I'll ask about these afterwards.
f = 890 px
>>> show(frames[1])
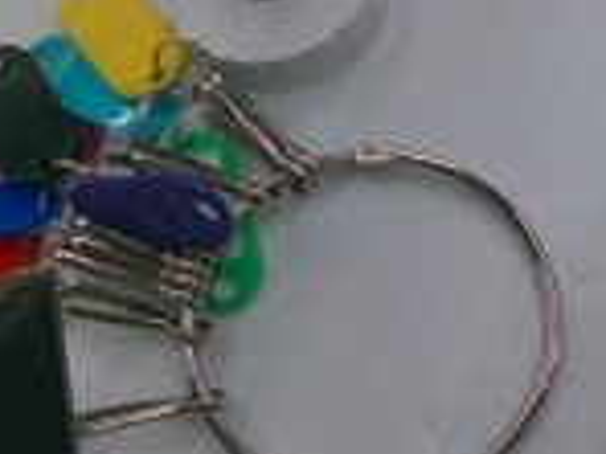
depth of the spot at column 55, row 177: about 8.8 inches
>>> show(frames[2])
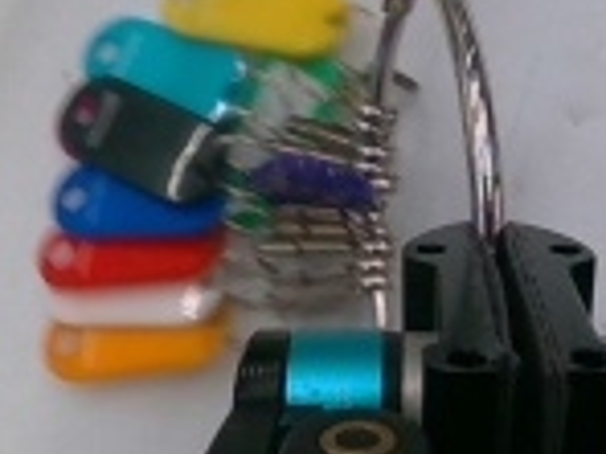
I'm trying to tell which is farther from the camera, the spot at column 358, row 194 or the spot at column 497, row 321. the spot at column 358, row 194
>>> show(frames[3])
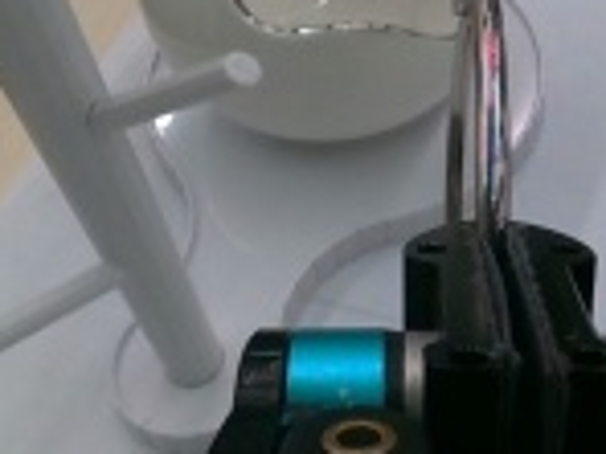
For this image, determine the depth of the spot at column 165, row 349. about 11.0 inches
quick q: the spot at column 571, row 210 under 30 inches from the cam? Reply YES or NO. YES
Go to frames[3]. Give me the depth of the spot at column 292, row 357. about 3.4 inches
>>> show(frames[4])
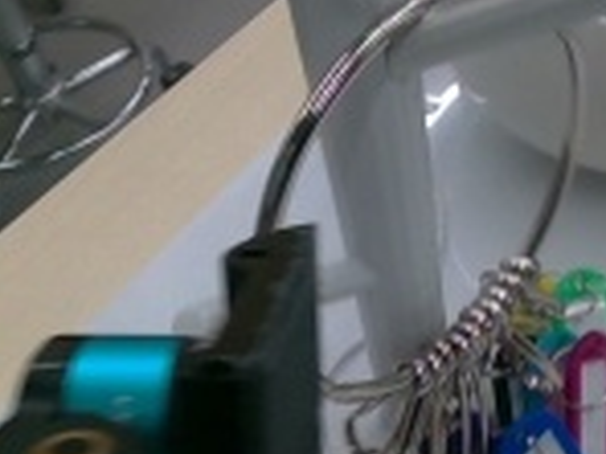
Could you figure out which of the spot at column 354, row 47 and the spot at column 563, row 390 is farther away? the spot at column 563, row 390
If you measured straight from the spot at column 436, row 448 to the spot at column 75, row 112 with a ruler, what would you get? about 44.9 inches
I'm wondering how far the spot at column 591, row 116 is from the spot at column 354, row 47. about 4.7 inches
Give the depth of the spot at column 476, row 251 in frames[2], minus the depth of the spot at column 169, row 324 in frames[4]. -6.8 inches
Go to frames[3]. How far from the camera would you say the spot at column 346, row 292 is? about 12.9 inches
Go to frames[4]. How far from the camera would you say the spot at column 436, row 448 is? about 7.6 inches
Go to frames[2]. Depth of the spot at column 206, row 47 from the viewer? about 8.2 inches
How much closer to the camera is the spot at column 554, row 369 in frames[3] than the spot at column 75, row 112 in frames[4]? 46.8 inches
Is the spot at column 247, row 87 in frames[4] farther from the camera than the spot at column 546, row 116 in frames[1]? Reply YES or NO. YES
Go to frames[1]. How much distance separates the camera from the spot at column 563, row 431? about 7.5 inches
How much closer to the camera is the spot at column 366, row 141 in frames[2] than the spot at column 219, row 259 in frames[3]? 5.5 inches
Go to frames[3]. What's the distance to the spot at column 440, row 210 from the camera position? about 13.0 inches
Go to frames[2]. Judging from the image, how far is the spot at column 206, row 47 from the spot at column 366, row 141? about 1.9 inches
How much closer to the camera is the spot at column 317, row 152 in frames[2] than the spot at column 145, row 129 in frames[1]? 1.6 inches
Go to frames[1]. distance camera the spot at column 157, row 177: about 8.0 inches
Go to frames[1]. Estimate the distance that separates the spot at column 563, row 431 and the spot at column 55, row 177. about 5.3 inches
